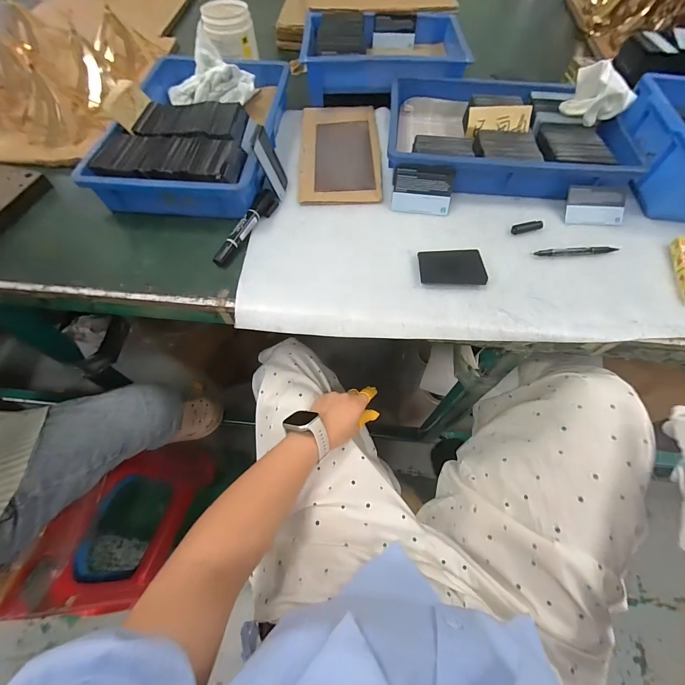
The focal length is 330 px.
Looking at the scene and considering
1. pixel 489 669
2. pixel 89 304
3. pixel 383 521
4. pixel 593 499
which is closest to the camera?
pixel 489 669

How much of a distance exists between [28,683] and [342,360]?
1.000m

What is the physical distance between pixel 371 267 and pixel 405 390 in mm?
819

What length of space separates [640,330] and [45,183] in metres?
0.851

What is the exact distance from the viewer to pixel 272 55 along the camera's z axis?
31.89 inches

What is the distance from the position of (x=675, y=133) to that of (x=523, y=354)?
1.187 feet

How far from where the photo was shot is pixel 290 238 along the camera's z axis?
1.533 feet

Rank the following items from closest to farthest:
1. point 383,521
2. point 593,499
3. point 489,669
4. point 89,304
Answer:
1. point 489,669
2. point 593,499
3. point 383,521
4. point 89,304

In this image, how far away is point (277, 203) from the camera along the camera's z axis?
0.494 metres

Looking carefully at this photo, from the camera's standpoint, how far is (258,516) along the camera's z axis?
13.29 inches

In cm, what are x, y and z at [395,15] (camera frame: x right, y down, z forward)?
(10.2, -63.5, 63.6)

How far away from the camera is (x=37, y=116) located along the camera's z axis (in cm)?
53.5

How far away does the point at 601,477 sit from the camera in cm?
34.1

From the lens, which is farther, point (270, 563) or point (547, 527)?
point (270, 563)

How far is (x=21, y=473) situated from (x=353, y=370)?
86.9 centimetres

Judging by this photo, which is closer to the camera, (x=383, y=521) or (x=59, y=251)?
(x=383, y=521)

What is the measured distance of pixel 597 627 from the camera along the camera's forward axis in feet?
1.050

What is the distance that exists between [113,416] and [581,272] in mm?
731

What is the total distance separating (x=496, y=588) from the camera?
0.351 meters

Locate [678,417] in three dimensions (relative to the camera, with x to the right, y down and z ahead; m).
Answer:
(0.328, 0.073, 0.320)

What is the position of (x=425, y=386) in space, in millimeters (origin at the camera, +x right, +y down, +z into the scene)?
(208, 109, 823)

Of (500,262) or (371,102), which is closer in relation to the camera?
(500,262)

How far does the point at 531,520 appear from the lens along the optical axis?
359 millimetres
